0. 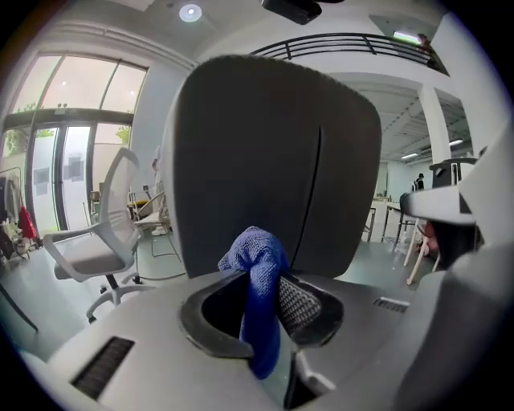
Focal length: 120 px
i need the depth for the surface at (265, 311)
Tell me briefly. About 0.16 m.
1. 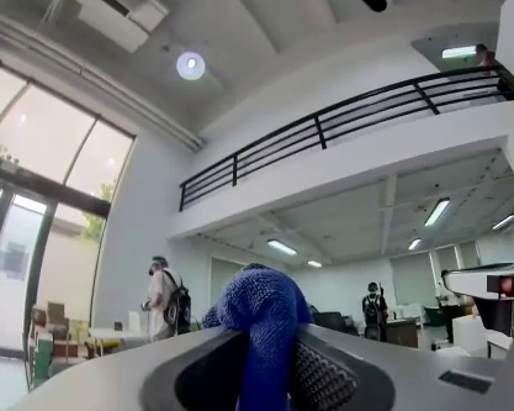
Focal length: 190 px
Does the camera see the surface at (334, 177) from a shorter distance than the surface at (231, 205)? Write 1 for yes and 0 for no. 1
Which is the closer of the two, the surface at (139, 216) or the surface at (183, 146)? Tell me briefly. That's the surface at (139, 216).
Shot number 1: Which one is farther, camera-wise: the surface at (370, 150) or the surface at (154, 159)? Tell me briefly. Looks like the surface at (154, 159).
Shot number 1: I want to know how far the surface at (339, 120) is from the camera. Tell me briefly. Looks like 2.60 m.
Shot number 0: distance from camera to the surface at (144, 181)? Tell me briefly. I'd say 2.43 m.
